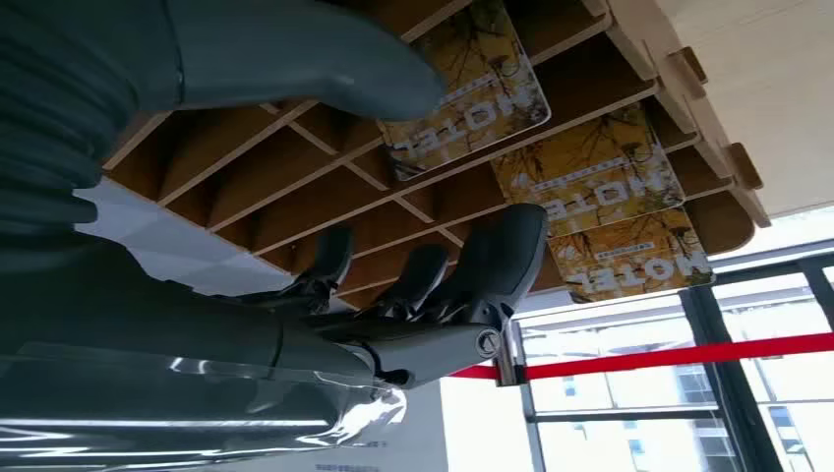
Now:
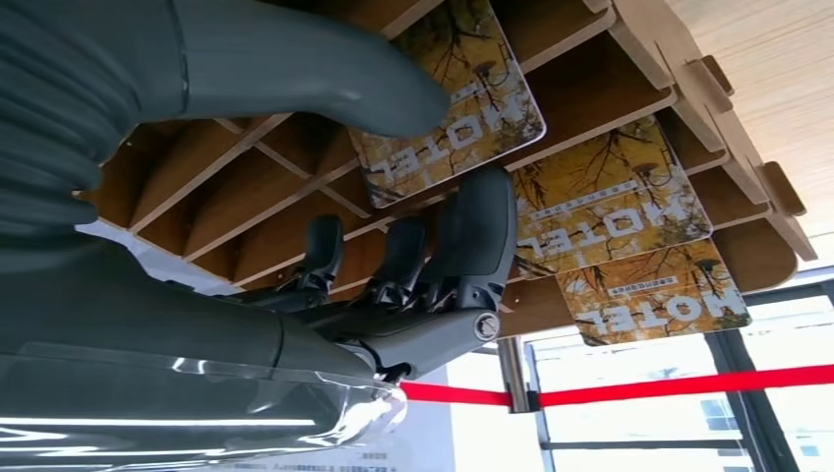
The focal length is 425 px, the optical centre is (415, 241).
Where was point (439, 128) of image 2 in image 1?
[456, 111]
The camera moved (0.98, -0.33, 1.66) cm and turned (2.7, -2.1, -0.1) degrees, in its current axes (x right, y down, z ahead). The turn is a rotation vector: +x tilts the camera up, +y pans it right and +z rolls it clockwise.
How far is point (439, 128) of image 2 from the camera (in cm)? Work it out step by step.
Same point in image 1: (456, 111)
Lens distortion: small
Corrected for the turn = (456, 111) rotated by (-2.7, 2.1, 0.1) degrees = (471, 132)
Parallax in x = 471 - 439 = 32 px
Pixels from centre = 471 - 415 = 56 px
Depth = (focal length * move right - pixels from centre * move ahead) / parallax = (425 * 0.98 - 56 * 1.66) / 32 = (416.5 - 92.96) / 32 = 323.54 / 32 = 10.1 cm
